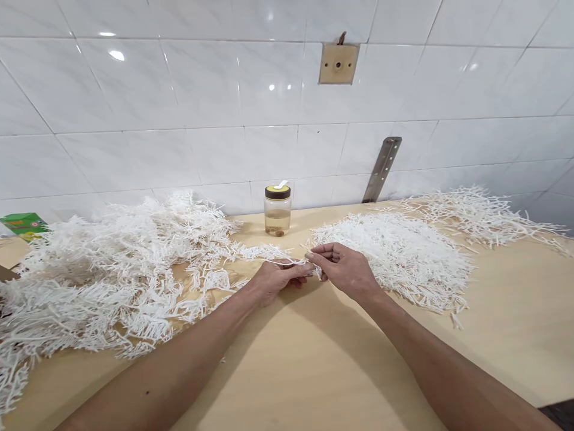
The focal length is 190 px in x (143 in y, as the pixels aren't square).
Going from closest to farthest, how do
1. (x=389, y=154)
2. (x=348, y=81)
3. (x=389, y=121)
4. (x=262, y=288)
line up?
(x=262, y=288) → (x=348, y=81) → (x=389, y=121) → (x=389, y=154)

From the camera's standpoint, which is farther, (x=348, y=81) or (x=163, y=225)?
(x=348, y=81)

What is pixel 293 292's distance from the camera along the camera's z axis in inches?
14.91

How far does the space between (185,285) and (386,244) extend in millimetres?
475

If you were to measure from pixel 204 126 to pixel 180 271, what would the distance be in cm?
47.5

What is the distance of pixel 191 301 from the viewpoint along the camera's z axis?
12.71 inches

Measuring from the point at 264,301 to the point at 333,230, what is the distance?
0.32m

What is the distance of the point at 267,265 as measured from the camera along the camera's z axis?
35.2cm

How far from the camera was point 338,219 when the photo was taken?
2.110 ft

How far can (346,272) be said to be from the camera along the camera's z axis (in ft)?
1.04

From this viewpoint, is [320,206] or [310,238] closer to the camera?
[310,238]

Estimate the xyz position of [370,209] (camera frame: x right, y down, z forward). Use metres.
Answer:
(0.291, -0.029, 0.718)

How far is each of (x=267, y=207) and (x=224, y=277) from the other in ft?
0.78

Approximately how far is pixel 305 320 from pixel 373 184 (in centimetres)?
63.4

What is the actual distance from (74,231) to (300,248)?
22.13 inches

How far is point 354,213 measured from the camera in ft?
2.25

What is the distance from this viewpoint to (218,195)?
0.61 m

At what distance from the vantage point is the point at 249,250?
46.0 cm

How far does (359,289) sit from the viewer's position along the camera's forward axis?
294 millimetres

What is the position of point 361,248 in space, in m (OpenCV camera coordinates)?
(0.167, 0.099, 0.455)

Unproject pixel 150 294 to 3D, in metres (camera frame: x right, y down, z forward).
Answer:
(-0.253, 0.194, 0.322)

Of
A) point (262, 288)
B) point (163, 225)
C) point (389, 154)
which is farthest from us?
point (389, 154)

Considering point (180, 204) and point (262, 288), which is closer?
point (262, 288)
